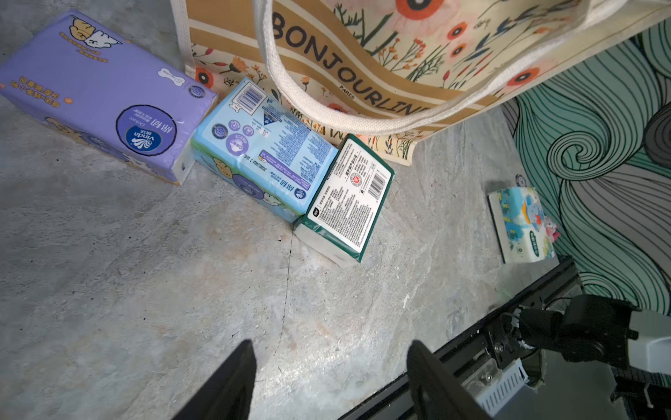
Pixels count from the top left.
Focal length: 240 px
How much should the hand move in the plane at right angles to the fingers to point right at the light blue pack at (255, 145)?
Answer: To center the light blue pack at (255, 145) on the tool axis, the gripper moves 8.3 cm left and 3.5 cm up.
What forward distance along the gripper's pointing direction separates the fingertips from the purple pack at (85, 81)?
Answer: Along where the gripper points, the separation between its tips and the purple pack at (85, 81) is 17.4 cm.
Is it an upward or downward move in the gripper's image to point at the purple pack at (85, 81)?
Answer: Per the wrist feed, pointing the jaws at the purple pack at (85, 81) needs a move up.
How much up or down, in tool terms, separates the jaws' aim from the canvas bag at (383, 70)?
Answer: According to the wrist camera, the canvas bag sits relative to the claw's center line at 10.1 cm up.
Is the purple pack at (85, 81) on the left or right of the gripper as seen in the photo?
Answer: Aligning the TCP with the purple pack at (85, 81) requires a shift to the left.
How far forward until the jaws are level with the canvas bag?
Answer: In the pointing direction, the distance still to close between the jaws and the canvas bag is 20.1 cm.
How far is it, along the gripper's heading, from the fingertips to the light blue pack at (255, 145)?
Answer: In the pointing direction, the distance still to close between the jaws and the light blue pack at (255, 145) is 20.0 cm.
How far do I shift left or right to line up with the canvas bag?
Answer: The lateral offset of the canvas bag from the gripper fingertips is 5.1 cm right.
